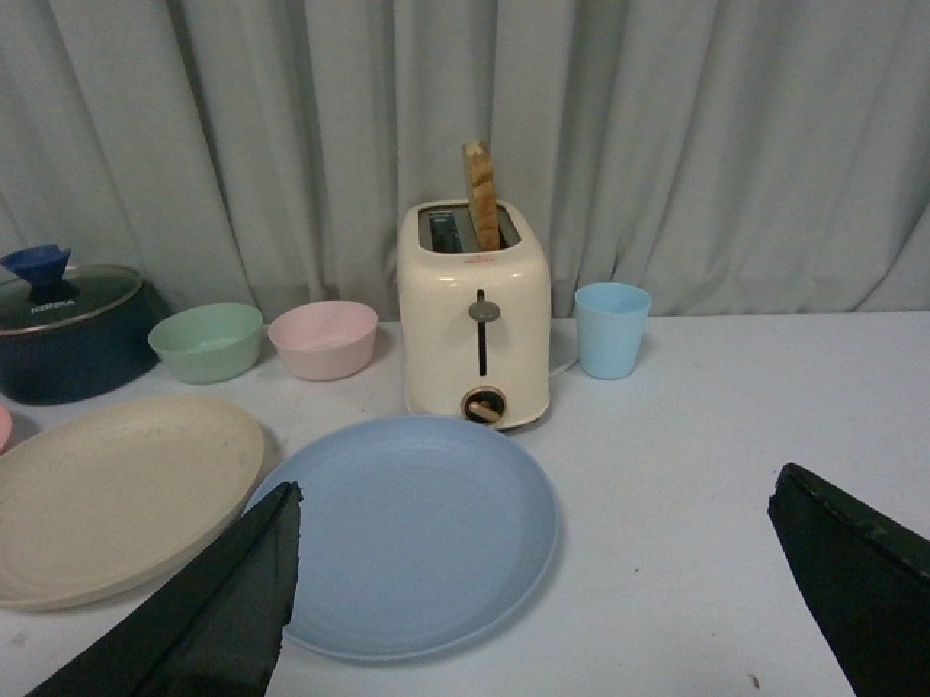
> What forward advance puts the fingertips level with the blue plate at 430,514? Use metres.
around 0.243 m
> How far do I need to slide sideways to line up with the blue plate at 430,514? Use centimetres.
left by 3.5 cm
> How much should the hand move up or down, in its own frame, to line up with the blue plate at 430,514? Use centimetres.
down by 25.5 cm
